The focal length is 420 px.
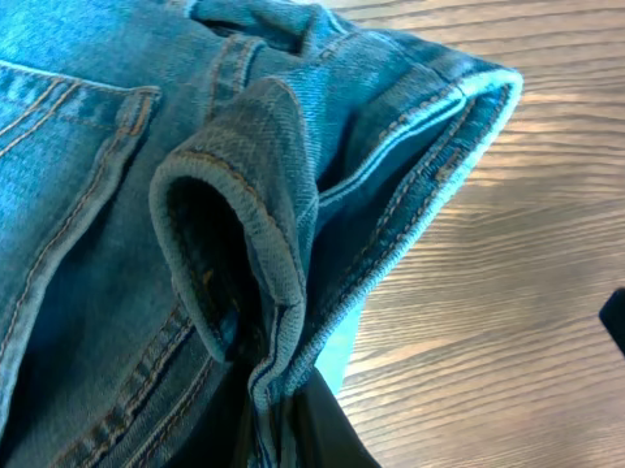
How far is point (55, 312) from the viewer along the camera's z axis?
7.28 inches

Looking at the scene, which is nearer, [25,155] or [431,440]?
[25,155]

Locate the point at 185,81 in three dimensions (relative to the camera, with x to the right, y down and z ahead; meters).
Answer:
(-0.053, -0.064, 0.173)

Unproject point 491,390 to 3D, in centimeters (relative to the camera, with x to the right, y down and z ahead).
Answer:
(13.7, 12.1, 33.6)

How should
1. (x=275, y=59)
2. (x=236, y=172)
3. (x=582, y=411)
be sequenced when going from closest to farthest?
1. (x=236, y=172)
2. (x=275, y=59)
3. (x=582, y=411)

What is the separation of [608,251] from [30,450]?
386mm

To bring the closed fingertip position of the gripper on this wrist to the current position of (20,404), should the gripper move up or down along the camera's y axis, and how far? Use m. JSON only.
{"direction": "down", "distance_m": 0.049}

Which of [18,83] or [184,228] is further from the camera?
[18,83]

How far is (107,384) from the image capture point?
0.608ft

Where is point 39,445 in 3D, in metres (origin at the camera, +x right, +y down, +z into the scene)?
(-0.132, 0.103, 0.192)

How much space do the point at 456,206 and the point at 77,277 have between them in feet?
0.725

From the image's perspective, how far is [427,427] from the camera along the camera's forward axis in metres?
0.331

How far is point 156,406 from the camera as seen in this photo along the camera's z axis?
0.599 feet

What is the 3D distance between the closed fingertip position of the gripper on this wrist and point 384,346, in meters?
0.212

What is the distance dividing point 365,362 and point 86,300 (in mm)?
186

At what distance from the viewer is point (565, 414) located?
36.9 centimetres

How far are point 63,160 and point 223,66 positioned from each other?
8.4 cm

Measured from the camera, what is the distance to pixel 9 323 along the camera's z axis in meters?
0.179

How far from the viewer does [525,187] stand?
28.6 cm

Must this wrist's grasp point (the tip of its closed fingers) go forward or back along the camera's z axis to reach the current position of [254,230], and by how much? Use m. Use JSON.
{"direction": "back", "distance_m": 0.018}

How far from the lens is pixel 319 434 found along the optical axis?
0.205 feet

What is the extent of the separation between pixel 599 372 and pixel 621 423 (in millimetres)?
71

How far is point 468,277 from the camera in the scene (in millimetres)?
296

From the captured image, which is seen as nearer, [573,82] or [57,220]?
[57,220]

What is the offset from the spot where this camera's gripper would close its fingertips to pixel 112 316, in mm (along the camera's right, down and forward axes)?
(-81, 3, 89)

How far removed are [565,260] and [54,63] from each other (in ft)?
1.110

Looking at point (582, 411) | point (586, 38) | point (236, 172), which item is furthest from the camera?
point (582, 411)
